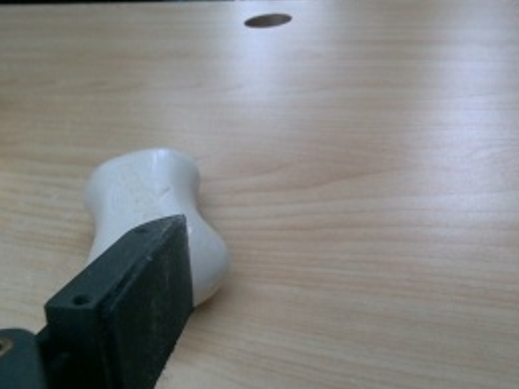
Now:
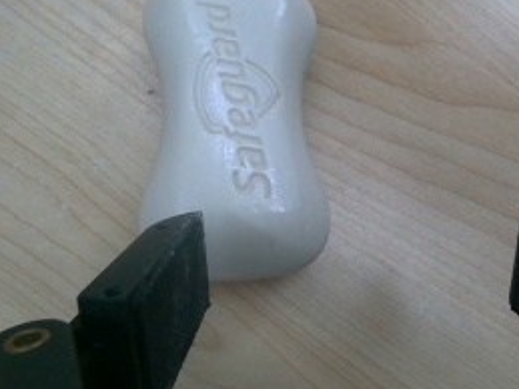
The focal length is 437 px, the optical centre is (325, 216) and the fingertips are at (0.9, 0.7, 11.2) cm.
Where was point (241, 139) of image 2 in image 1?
[147, 213]
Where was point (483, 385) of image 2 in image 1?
[420, 337]
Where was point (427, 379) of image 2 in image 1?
[365, 350]
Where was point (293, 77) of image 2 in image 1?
[180, 182]
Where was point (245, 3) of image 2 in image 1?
[141, 159]
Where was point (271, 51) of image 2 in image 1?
[161, 172]
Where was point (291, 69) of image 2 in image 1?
[178, 179]
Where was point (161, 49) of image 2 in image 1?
[91, 197]
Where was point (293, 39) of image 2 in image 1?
[176, 166]
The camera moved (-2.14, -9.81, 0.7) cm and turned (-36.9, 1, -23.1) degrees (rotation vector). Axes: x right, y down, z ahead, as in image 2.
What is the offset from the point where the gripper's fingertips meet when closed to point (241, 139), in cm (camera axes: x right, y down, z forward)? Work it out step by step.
In image 1: (147, 213)
Lens distortion: small
Corrected for the turn = (147, 213) rotated by (36.9, -1, 23.1) degrees = (169, -219)
Shift in y = -219 - 139 = -358 px
Pixels from centre = -219 - 216 = -435 px
Depth = (focal length * move down - pixels from centre * move ahead) / shift = (437 * (-9.81) - (-435) * 0.7) / (-358) = (-4286.97 - (-304.5)) / (-358) = -3982.47 / (-358) = 11.1 cm
Right of the camera = (x - centre x) * depth / focal length = (241 - 325) * 11.1 / 437 = -2.1 cm
Down from the camera = (y - centre y) * depth / focal length = (139 - 216) * 11.1 / 437 = -2.0 cm
From the fingertips = (right, down, depth) - fingertips = (-2.1, -2.0, 11.1) - (0.9, 0.7, 11.2) = (-3.0, -2.7, -0.1) cm
If I closed now, would that point be between the fingertips? no
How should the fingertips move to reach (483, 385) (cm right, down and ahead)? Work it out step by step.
In image 1: (420, 337)
Lens distortion: small
Corrected for the turn = (420, 337) rotated by (36.9, -1, 23.1) degrees = (416, 80)
Shift in y = 80 - 385 = -305 px
Pixels from centre = 80 - 216 = -136 px
Depth = (focal length * move down - pixels from centre * move ahead) / shift = (437 * (-9.81) - (-136) * 0.7) / (-305) = (-4286.97 - (-95.2)) / (-305) = -4191.77 / (-305) = 13.7 cm
Right of the camera = (x - centre x) * depth / focal length = (483 - 325) * 13.7 / 437 = 5.0 cm
Down from the camera = (y - centre y) * depth / focal length = (385 - 216) * 13.7 / 437 = 5.3 cm
From the fingertips = (right, down, depth) - fingertips = (5.0, 5.3, 13.7) - (0.9, 0.7, 11.2) = (4.1, 4.6, 2.5) cm
If I closed now, would that point be between the fingertips? no
